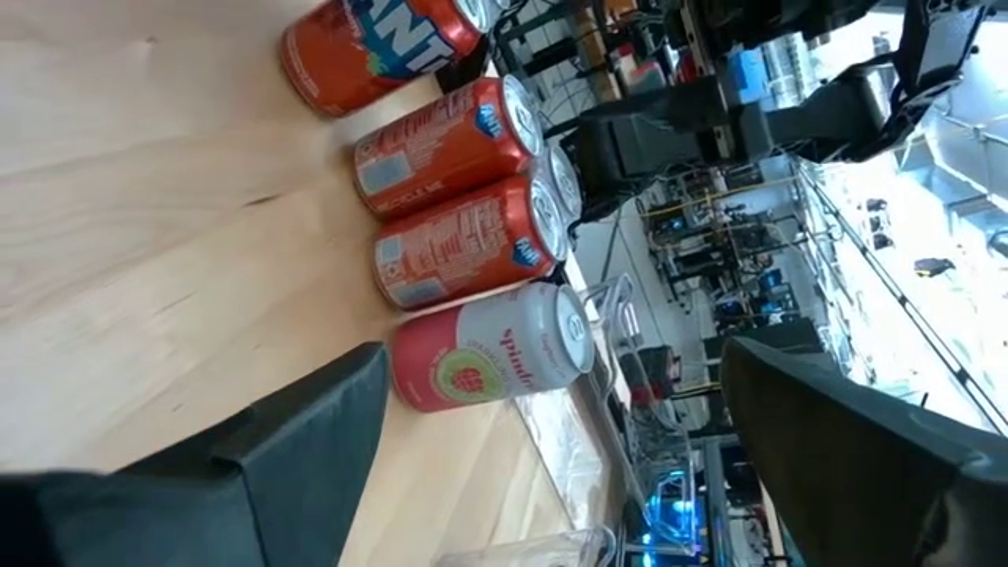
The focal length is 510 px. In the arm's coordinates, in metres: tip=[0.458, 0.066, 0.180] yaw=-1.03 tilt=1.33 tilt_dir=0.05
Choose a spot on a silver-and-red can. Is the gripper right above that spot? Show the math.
Silver-and-red can: at (501, 347)
Where the gripper would land: (68, 483)
Offset right in the picture ≈ 0.136 m
Offset up in the picture ≈ 0.100 m
Picture right, in the arm's axes = (cos(yaw), sin(yaw)) = (cos(-1.03), sin(-1.03)) = (0.515, -0.857)
Picture up, in the arm's axes = (-sin(yaw), cos(yaw)) = (0.857, 0.515)
Move = offset right × picture right + offset up × picture up = 0.136 × (0.515, -0.857) + 0.100 × (0.857, 0.515) = (0.156, -0.065) m
New position = tip + move = (0.458, 0.066) + (0.156, -0.065) = (0.614, 0.001) m
Distance to move = √(0.156² + (-0.065)²) = 0.169 m
Lined up (within 0.02 m)? 0.169 ≥ 0.02, so no
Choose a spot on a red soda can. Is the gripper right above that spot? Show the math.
Red soda can: at (481, 243)
Where the gripper would land: (68, 483)
Offset right in the picture ≈ 0.105 m
Offset up in the picture ≈ 0.155 m
Picture right, in the arm's axes = (cos(yaw), sin(yaw)) = (cos(-1.03), sin(-1.03)) = (0.515, -0.857)
Picture up, in the arm's axes = (-sin(yaw), cos(yaw)) = (0.857, 0.515)
Move = offset right × picture right + offset up × picture up = 0.105 × (0.515, -0.857) + 0.155 × (0.857, 0.515) = (0.187, -0.010) m
New position = tip + move = (0.458, 0.066) + (0.187, -0.010) = (0.645, 0.056) m
Distance to move = √(0.187² + (-0.010)²) = 0.187 m
Lined up (within 0.02 m)? 0.187 ≥ 0.02, so no
